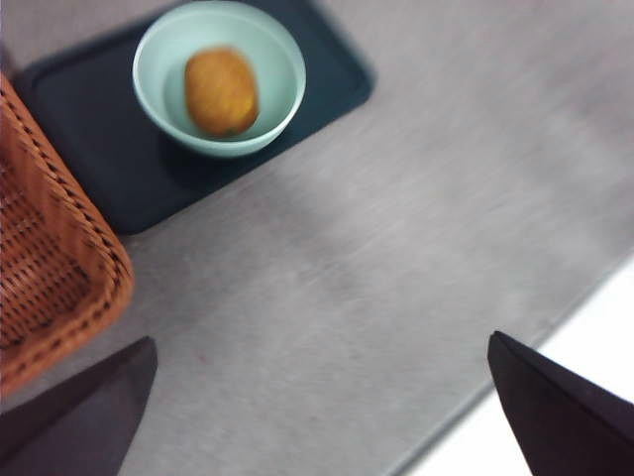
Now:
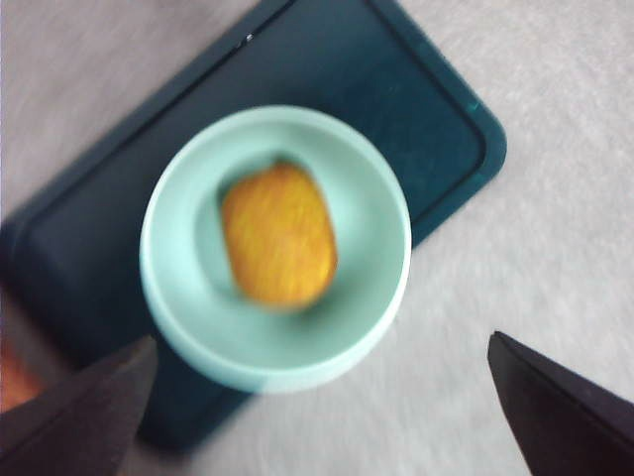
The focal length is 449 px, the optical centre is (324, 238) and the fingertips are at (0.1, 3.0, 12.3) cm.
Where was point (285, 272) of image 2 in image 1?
[223, 97]
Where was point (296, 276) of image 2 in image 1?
[230, 101]
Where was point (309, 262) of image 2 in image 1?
[239, 95]
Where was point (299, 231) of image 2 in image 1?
[235, 76]
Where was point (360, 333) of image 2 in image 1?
[259, 134]
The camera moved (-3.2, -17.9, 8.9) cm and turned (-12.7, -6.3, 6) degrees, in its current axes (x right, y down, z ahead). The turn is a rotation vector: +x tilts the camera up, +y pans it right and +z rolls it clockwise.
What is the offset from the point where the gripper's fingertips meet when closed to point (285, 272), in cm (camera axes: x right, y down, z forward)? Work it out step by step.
Match in image 1: (223, 97)
Lens distortion: small
Without the rotation = (223, 97) rotated by (12.7, 6.3, -6) degrees = (246, -8)
Shift in y = -8 - 272 = -280 px
Pixels from centre = -8 - 238 = -246 px
Depth = (focal length * move down - pixels from centre * move ahead) / shift = (449 * (-17.9) - (-246) * 8.9) / (-280) = (-8037.1 - (-2189.4)) / (-280) = -5847.7 / (-280) = 20.9 cm
Right of the camera = (x - centre x) * depth / focal length = (285 - 324) * 20.9 / 449 = -1.8 cm
Down from the camera = (y - centre y) * depth / focal length = (272 - 238) * 20.9 / 449 = 1.6 cm
From the fingertips = (right, down, depth) - fingertips = (-1.8, 1.6, 20.9) - (0.1, 3.0, 12.3) = (-1.9, -1.4, 8.6) cm
If I closed now, would that point be between the fingertips? no
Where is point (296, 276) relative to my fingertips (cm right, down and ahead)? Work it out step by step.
Match in image 1: (230, 101)
Lens distortion: small
Without the rotation = (230, 101) rotated by (12.7, 6.3, -6) degrees = (254, -4)
Shift in y = -4 - 276 = -280 px
Pixels from centre = -4 - 238 = -242 px
Depth = (focal length * move down - pixels from centre * move ahead) / shift = (449 * (-17.9) - (-242) * 8.9) / (-280) = (-8037.1 - (-2153.8)) / (-280) = -5883.3 / (-280) = 21.0 cm
Right of the camera = (x - centre x) * depth / focal length = (296 - 324) * 21.0 / 449 = -1.3 cm
Down from the camera = (y - centre y) * depth / focal length = (276 - 238) * 21.0 / 449 = 1.8 cm
From the fingertips = (right, down, depth) - fingertips = (-1.3, 1.8, 21.0) - (0.1, 3.0, 12.3) = (-1.4, -1.2, 8.7) cm
If I closed now, would that point be between the fingertips? no
